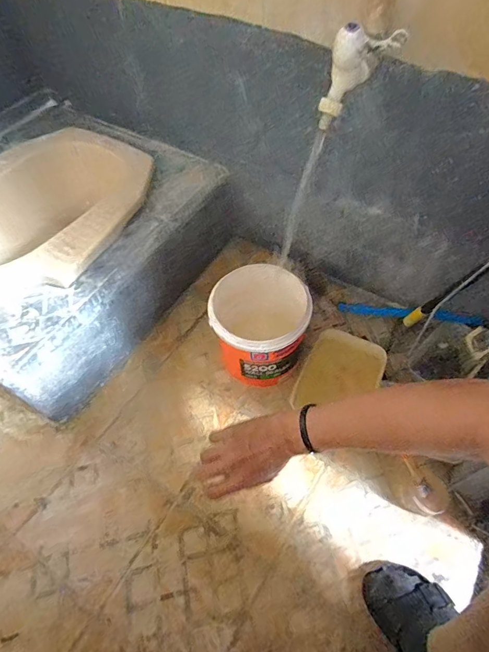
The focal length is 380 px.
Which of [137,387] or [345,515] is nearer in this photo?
[345,515]

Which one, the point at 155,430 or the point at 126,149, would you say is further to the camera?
the point at 126,149

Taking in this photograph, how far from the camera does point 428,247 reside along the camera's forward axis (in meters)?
0.744

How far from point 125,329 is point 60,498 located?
327 millimetres

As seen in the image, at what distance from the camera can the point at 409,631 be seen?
0.523 meters

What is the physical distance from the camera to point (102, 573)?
2.101ft

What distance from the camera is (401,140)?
63.3cm

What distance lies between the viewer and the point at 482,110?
53.1 cm

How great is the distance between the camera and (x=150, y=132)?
0.972 meters

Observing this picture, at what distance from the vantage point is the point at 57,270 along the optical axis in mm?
691

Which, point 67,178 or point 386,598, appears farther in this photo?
point 67,178

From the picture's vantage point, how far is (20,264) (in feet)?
2.327

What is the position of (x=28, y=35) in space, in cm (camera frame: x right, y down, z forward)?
(-48.6, -65.8, 88.5)

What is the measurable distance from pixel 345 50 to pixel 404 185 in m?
0.286

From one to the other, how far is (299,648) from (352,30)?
845mm

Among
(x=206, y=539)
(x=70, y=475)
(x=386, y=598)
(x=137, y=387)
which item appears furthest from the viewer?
(x=137, y=387)

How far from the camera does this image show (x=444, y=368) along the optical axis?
77.8cm

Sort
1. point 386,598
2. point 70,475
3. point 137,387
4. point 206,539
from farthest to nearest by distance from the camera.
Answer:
1. point 137,387
2. point 70,475
3. point 206,539
4. point 386,598

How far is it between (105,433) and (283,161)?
2.125 ft

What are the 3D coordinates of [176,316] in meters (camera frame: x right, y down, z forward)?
(-0.163, -0.024, 0.932)

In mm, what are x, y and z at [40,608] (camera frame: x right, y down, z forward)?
(-318, 441, 618)

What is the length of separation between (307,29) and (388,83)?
15.0cm

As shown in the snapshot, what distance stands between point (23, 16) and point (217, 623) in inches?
49.12
